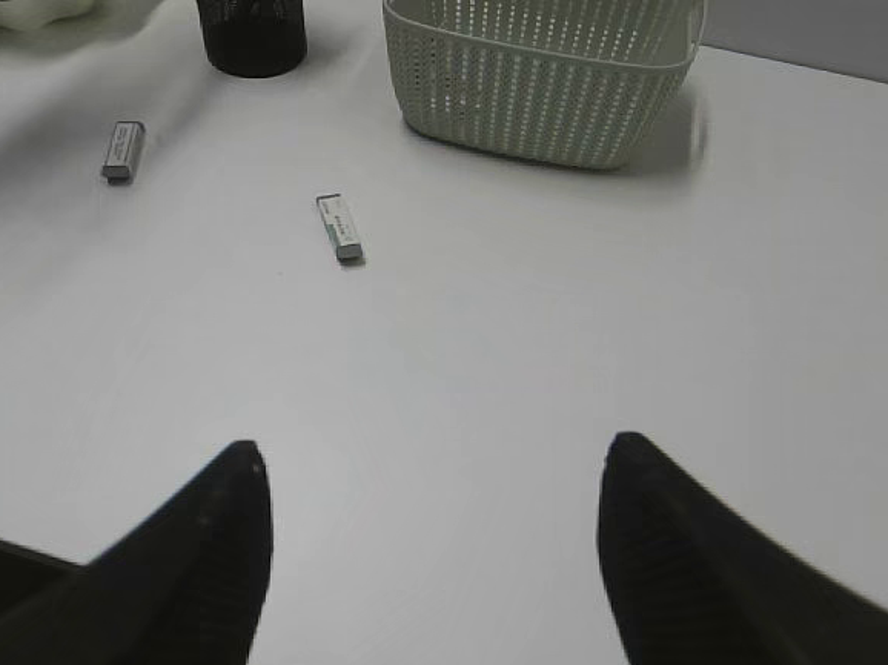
Input: Which side, right or left, should the arm veer to avoid clipping the eraser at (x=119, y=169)? Format: JSON
Output: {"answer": "right"}
Input: To blur out the eraser for privacy, which half of the image can stay sharp, left or right? Format: JSON
Output: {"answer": "right"}
